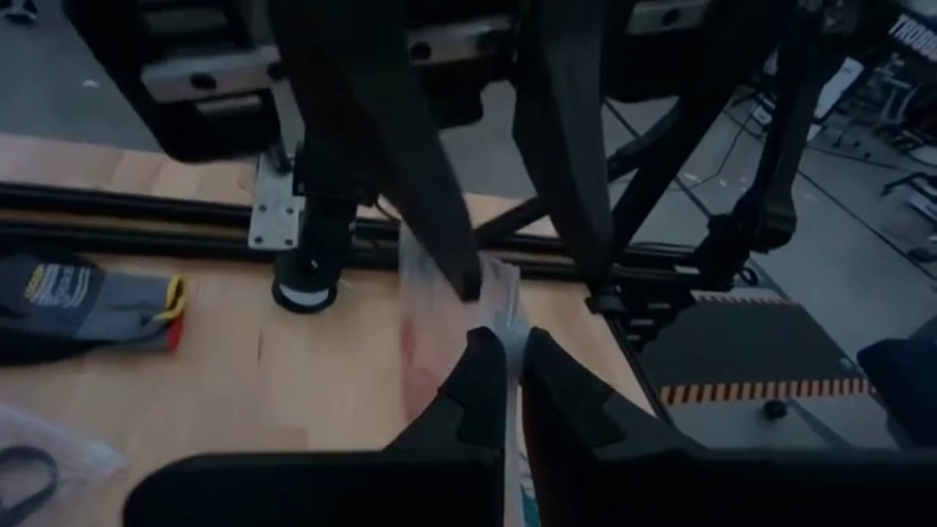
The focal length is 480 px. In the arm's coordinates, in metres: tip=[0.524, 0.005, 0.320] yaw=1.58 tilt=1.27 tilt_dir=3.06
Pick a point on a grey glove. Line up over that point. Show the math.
Grey glove: pixel (88, 300)
Spot straight below the gripper: below the image
Gap right in the image ≈ -0.271 m
Gap up in the image ≈ 0.223 m
Image right, in the arm's axes = (cos(yaw), sin(yaw)) = (cos(1.58), sin(1.58)) = (-0.009, 1.000)
Image up, in the arm's axes = (-sin(yaw), cos(yaw)) = (-1.000, -0.009)
Move = gap right × image right + gap up × image up = -0.271 × (-0.009, 1.000) + 0.223 × (-1.000, -0.009) = (-0.221, -0.273) m
Goal = tip + move = (0.524, 0.005) + (-0.221, -0.273) = (0.303, -0.268) m
Length of the move = √((-0.221)² + (-0.273)²) = 0.351 m
Already lined up (within 0.02 m)? 0.351 ≥ 0.02, so no
